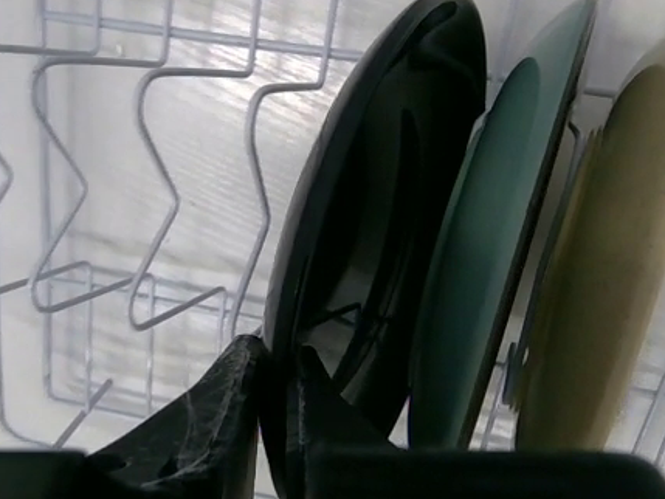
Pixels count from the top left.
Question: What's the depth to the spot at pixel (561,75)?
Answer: The camera is 141 mm from the spot at pixel (561,75).

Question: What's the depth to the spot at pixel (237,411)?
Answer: The camera is 95 mm from the spot at pixel (237,411).

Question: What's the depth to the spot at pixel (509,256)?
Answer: The camera is 138 mm from the spot at pixel (509,256).

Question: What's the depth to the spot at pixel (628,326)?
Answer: The camera is 119 mm from the spot at pixel (628,326).

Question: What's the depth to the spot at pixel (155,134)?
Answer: The camera is 261 mm from the spot at pixel (155,134).

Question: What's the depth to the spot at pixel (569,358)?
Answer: The camera is 129 mm from the spot at pixel (569,358).

